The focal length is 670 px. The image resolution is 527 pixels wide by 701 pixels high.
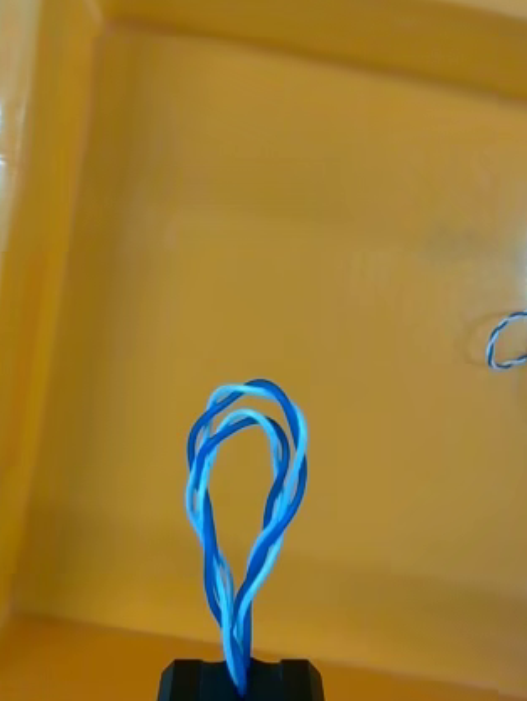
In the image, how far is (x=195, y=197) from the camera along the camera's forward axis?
0.287m

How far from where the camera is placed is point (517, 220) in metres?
0.295

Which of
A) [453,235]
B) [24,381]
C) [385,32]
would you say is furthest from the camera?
[453,235]

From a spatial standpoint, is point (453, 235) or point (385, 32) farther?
point (453, 235)

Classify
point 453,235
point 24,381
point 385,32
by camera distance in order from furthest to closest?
1. point 453,235
2. point 24,381
3. point 385,32

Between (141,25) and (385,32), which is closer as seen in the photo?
(385,32)

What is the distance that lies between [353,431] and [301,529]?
5.1cm

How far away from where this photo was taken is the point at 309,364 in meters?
0.296

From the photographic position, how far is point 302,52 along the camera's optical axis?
0.921 feet

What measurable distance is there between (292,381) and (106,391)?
0.083m

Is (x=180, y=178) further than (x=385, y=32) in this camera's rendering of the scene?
Yes

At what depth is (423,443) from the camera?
30.3 centimetres

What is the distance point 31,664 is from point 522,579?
0.736ft

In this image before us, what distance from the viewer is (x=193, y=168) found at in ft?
0.938

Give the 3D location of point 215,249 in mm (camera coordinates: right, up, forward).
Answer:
(-21, 44, 289)

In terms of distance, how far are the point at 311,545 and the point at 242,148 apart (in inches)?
7.13

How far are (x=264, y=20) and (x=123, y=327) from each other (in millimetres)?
138

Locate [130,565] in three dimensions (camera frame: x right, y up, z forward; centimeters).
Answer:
(-6.2, -10.0, 30.3)

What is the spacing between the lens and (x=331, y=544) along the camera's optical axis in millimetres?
306

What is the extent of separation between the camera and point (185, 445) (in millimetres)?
298

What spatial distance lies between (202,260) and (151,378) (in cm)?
5.6

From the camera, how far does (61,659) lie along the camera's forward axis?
27.8 centimetres

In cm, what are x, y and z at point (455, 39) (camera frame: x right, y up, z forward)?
(7.2, 11.6, 24.9)
